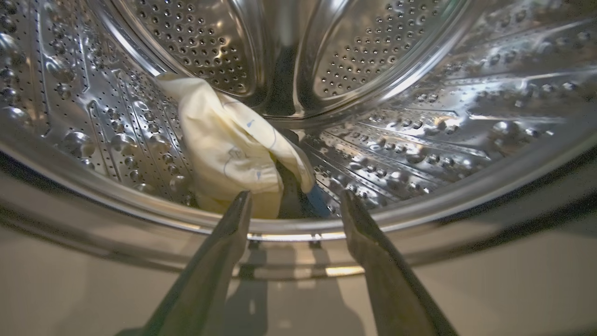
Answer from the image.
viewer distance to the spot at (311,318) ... 14.3 cm.
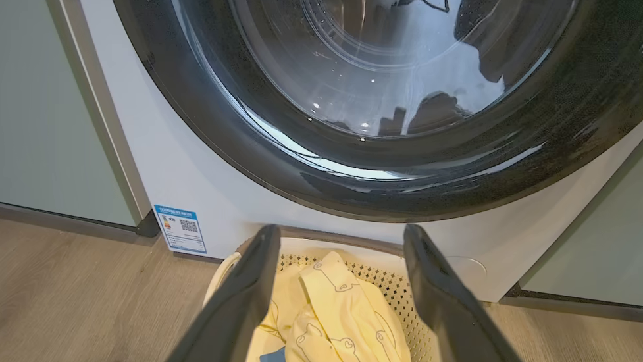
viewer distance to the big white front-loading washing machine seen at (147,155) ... 43.7 cm.
